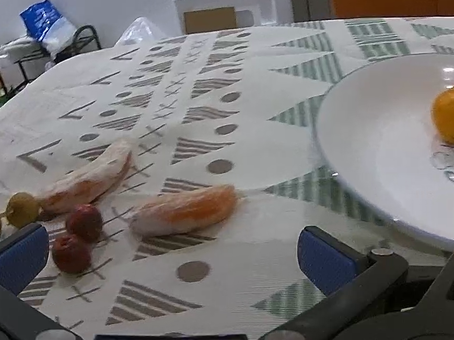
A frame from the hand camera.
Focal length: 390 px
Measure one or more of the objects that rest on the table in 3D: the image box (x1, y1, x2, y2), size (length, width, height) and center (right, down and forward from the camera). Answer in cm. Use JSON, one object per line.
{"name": "wrapped orange sausage", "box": [130, 185, 238, 236], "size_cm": [6.5, 1.6, 1.9], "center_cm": [-2.5, 2.7, 23.2]}

